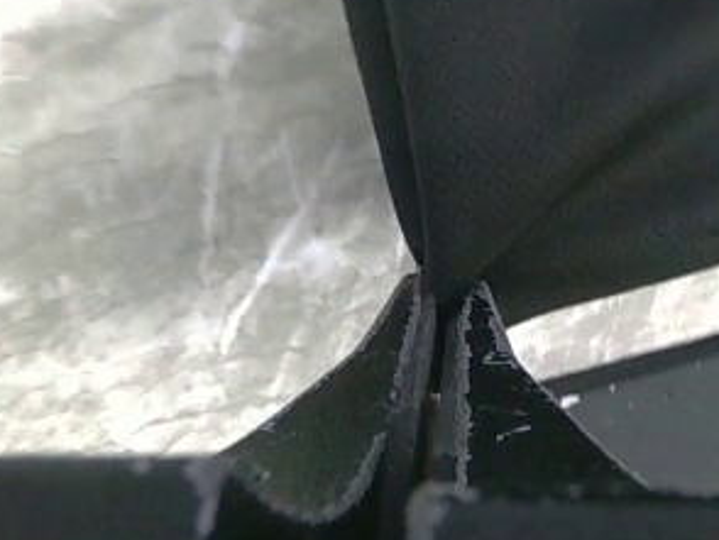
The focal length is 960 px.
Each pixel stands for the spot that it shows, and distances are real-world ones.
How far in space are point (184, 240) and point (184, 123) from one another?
25 millimetres

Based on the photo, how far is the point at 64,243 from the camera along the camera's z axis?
193 mm

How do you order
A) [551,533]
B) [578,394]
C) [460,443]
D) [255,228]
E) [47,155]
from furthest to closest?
[578,394]
[255,228]
[47,155]
[460,443]
[551,533]

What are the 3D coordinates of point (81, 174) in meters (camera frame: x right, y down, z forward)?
(-0.052, -0.018, 0.187)

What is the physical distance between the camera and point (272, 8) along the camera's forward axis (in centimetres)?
18.3

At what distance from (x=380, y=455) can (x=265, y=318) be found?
135 mm

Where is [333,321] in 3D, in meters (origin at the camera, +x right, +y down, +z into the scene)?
(-0.005, 0.011, 0.221)

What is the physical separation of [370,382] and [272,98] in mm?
103

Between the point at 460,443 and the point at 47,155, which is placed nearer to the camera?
the point at 460,443

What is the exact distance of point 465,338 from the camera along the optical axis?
11.4 cm

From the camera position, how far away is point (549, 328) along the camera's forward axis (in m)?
0.24

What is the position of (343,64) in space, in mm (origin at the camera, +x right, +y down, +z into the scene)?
(-3, -41, 192)

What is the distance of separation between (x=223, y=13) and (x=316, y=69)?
0.02 meters

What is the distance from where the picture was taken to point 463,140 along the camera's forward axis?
0.20 meters

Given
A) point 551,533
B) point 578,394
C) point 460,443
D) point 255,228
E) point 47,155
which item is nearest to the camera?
point 551,533

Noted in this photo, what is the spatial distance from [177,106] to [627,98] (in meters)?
0.09

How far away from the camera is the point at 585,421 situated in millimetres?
260

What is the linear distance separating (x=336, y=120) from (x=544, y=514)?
0.556 feet

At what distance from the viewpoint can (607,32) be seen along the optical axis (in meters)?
0.20

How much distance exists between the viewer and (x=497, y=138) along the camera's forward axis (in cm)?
19.7

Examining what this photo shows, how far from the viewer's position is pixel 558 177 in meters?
0.20

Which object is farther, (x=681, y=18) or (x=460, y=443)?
(x=681, y=18)
